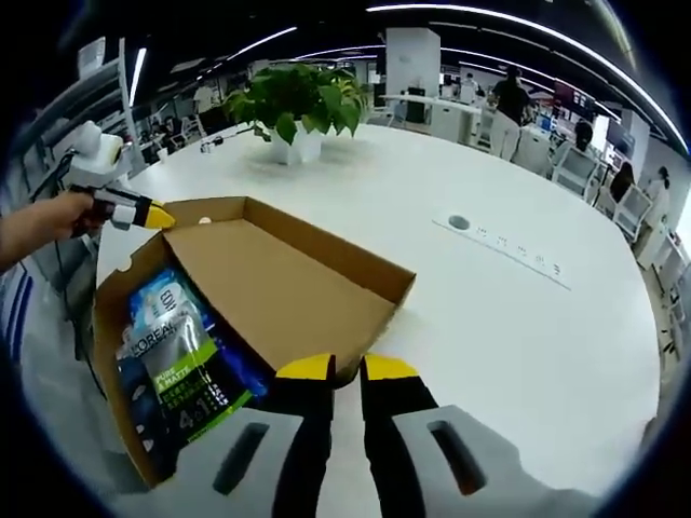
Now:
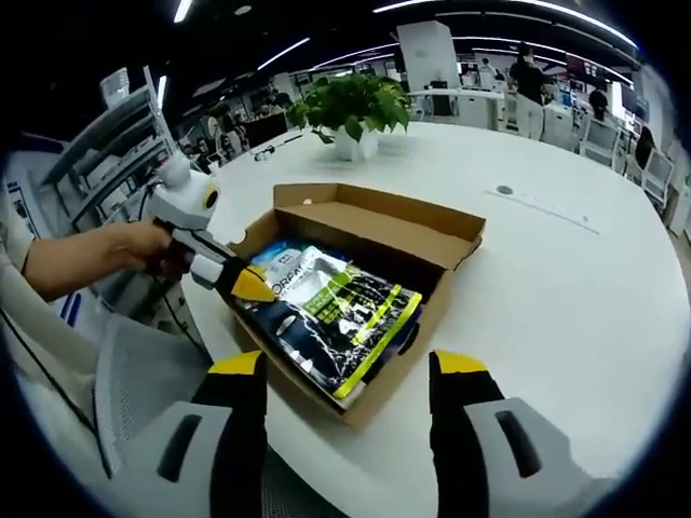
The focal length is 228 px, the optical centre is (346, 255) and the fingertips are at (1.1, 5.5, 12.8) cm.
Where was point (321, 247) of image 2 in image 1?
[196, 295]
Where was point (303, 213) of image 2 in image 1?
[191, 241]
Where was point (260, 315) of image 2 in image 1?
[124, 370]
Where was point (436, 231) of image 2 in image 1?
[351, 281]
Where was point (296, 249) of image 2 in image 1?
[179, 284]
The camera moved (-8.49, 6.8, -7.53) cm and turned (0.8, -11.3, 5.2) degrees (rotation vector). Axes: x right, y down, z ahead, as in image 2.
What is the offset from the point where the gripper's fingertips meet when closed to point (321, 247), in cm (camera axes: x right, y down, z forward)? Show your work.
Same point in image 1: (196, 295)
Lens distortion: too large to triangulate
Depth ≈ 30.5 cm
Right of the camera = (x − centre x) × depth / focal length = (321 − 346) × 30.5 / 228 = -3.3 cm
Down from the camera = (y − centre y) × depth / focal length = (247 − 255) × 30.5 / 228 = -1.1 cm
From the fingertips = (right, down, depth) − fingertips = (-3.3, -1.1, 30.5) − (1.1, 5.5, 12.8) = (-4.4, -6.6, 17.7) cm
If I closed now, would that point be between the fingertips? no
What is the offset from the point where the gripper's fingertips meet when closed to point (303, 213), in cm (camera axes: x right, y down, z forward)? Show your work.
Same point in image 1: (191, 241)
Lens distortion: too large to triangulate
Depth ≈ 33.7 cm
Right of the camera ≈ -6.5 cm
Down from the camera ≈ -6.4 cm
From the fingertips = (right, down, depth) − fingertips = (-6.5, -6.4, 33.7) − (1.1, 5.5, 12.8) = (-7.6, -11.9, 20.9) cm
If I closed now, would that point be between the fingertips? no
